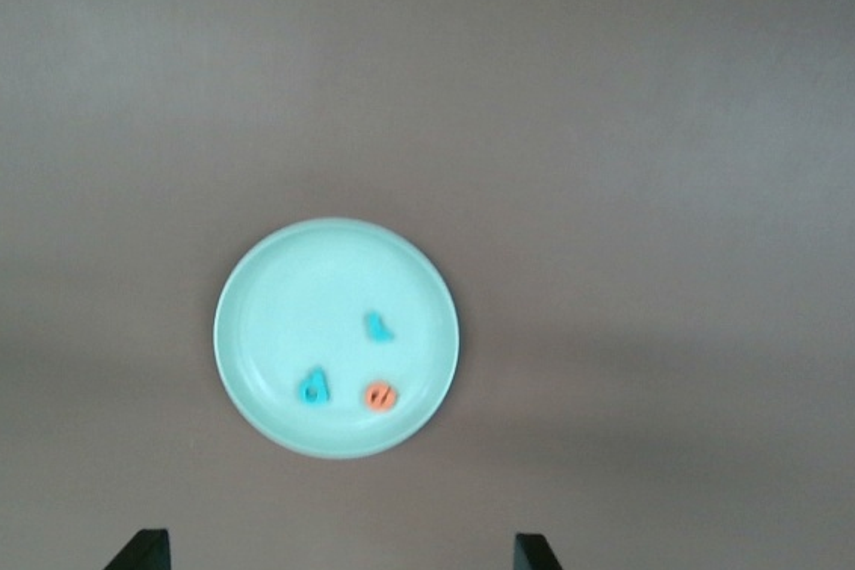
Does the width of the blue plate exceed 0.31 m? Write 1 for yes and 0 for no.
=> 0
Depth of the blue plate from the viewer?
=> About 0.490 m.
